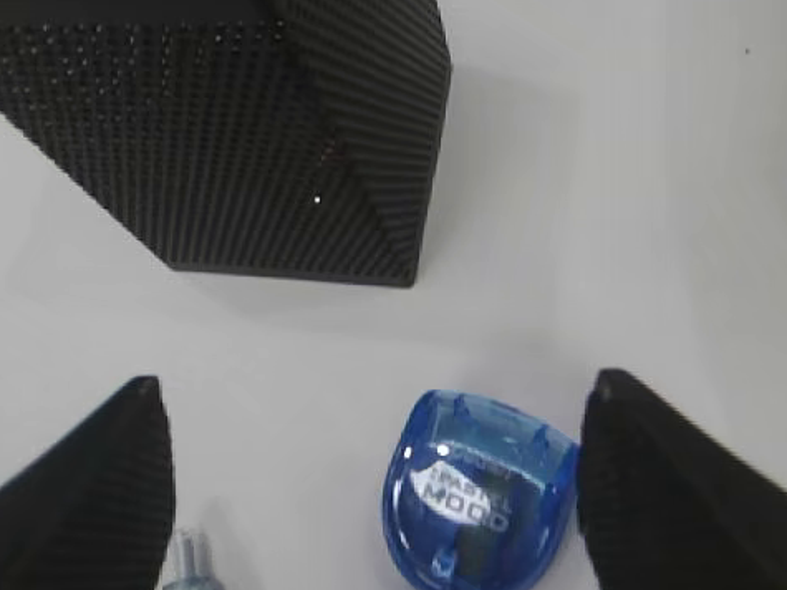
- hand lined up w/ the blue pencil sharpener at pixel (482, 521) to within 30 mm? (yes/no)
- no
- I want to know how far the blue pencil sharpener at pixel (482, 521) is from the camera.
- approx. 163 mm
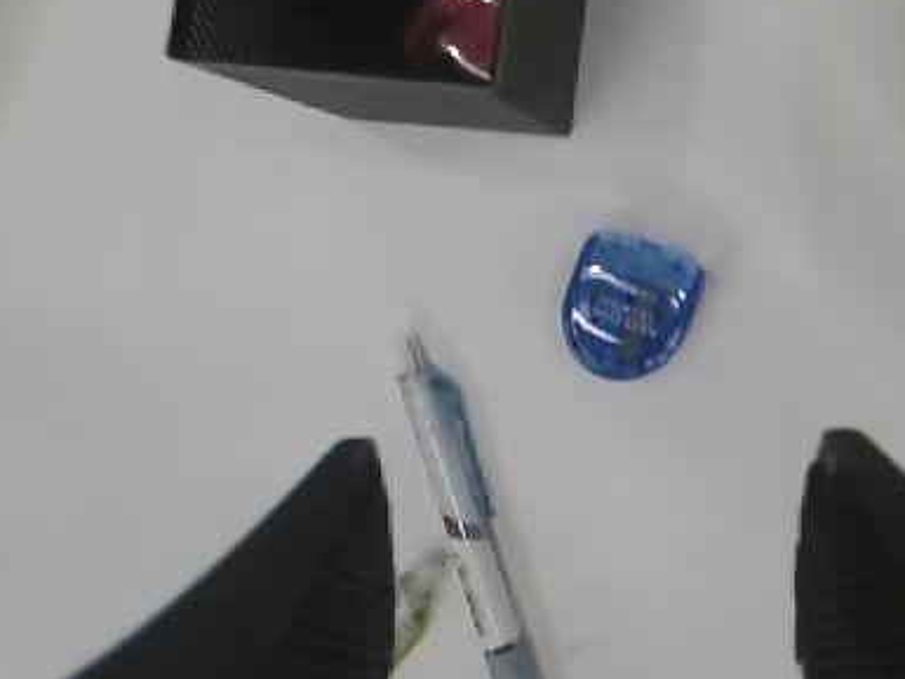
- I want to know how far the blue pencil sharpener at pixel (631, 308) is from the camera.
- approx. 324 mm
